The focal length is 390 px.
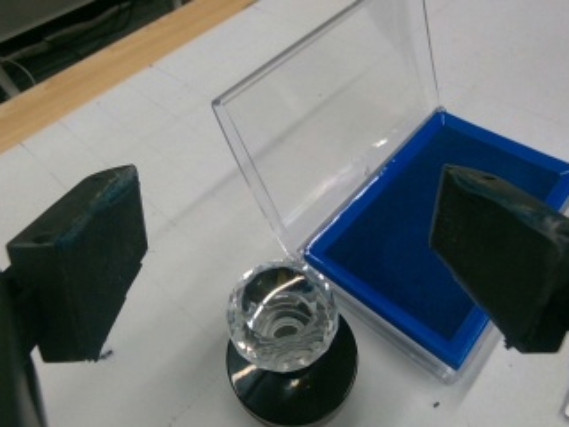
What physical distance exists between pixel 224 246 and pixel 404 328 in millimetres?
101

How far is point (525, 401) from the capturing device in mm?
159

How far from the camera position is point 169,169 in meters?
0.250

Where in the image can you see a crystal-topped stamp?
[283,315]

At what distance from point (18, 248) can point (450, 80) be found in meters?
0.292

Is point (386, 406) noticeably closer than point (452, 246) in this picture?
No

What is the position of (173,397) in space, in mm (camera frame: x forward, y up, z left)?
(166, -81, 49)

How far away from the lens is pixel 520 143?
0.219m

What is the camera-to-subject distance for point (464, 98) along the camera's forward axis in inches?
10.64

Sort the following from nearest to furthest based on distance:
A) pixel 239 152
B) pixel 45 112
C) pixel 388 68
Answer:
pixel 239 152, pixel 388 68, pixel 45 112

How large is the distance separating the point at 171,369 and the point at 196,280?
1.78 inches

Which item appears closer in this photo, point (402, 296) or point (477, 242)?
point (477, 242)

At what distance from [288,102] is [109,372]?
0.148m

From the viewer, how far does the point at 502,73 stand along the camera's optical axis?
0.283 metres

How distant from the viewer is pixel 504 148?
221 millimetres

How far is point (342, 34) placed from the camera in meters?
0.181

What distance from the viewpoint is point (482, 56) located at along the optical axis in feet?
0.976

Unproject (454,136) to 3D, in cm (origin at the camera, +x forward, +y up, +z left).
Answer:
(23.0, 4.5, -9.9)
